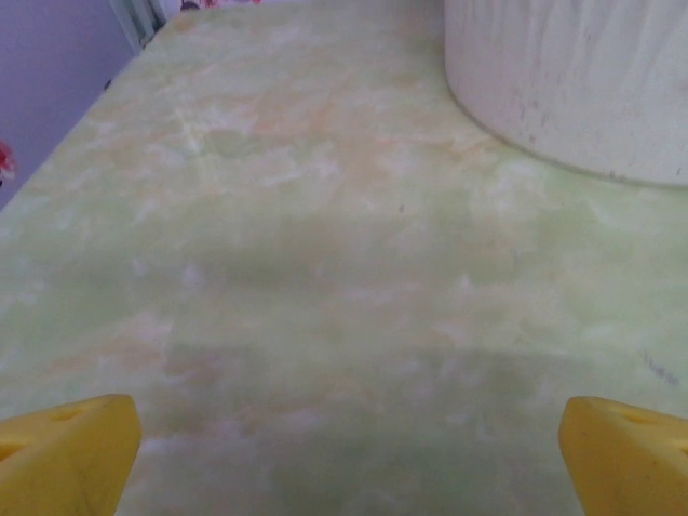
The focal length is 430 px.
I want to know how far the surface at (279,122) is from the surface at (185,204). Give it in cm. Leave out the unit. -> 7.9
Work out how far the surface at (258,258) is from the surface at (658,38). Give it in cm. Leave out the unit. -> 16.9
What's the depth of the surface at (591,351) in this frame, in cm? Leave out the unit. -> 14.2
How far off is the surface at (591,351) from the surface at (643,127), in cm? Leave out the unit. -> 9.3
I need to know if the surface at (643,127) is closer than 30 centimetres to the camera. (Y/N) -> Y.
depth from camera for the surface at (185,204)
Give it in cm. Leave out the unit. -> 21.8
